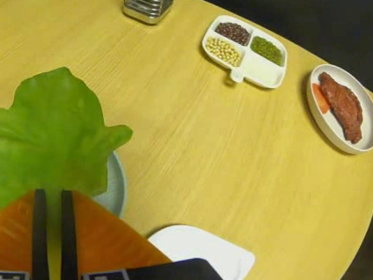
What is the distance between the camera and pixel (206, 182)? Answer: The camera is 0.358 m from pixel (206, 182).
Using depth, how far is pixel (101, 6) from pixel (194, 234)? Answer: That's roughly 0.475 m.
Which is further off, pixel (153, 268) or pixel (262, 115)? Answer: Pixel (262, 115) is the more distant one.
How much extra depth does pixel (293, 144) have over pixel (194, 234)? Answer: Approximately 0.116 m.
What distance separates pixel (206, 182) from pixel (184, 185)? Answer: I'd say 0.028 m.
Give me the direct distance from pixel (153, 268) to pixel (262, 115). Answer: About 0.385 m, straight-line.
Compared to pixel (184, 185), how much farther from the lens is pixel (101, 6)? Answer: 0.133 m.
